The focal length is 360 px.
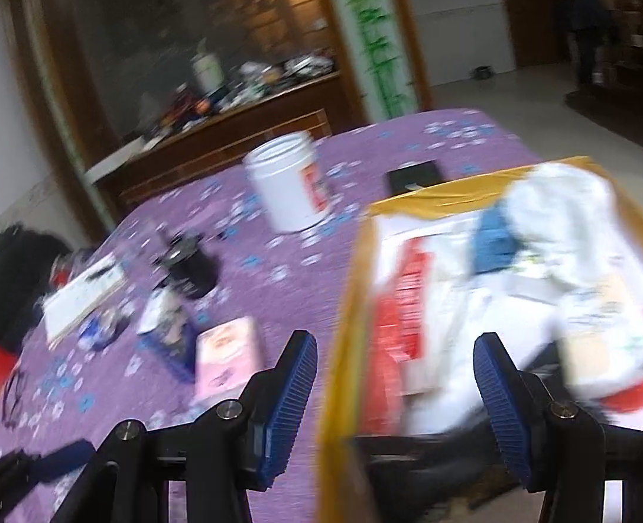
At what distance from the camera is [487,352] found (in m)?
0.095

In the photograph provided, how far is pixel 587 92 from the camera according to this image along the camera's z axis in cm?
217.4

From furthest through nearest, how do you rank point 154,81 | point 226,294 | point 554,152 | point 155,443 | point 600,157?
point 554,152
point 600,157
point 154,81
point 226,294
point 155,443

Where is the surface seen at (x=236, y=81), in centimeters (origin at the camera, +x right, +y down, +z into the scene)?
(-36.4, -69.4, 128.8)

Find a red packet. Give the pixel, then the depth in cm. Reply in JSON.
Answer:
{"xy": [411, 304], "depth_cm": 21.1}

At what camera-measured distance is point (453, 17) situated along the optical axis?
3471 mm

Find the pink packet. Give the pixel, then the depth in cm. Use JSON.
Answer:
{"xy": [225, 355], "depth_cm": 28.4}

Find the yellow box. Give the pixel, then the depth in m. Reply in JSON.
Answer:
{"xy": [337, 371], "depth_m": 0.212}

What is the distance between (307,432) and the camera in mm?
227

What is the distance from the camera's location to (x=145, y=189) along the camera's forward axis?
1.416 m

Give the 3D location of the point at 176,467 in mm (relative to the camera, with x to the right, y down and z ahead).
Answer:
(-35, 46, 69)

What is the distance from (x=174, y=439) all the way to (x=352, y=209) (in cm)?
41.0

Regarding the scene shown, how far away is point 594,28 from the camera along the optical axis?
5.913 ft

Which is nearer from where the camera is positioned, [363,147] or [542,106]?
[363,147]

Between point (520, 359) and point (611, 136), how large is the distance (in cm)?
253.9

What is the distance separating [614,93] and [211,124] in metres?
2.773

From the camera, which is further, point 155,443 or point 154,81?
point 154,81

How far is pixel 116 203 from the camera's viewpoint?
1491 mm

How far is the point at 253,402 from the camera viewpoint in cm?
8.4

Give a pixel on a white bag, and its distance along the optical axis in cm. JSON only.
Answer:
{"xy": [559, 204], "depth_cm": 20.4}

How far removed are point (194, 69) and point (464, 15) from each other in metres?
3.771
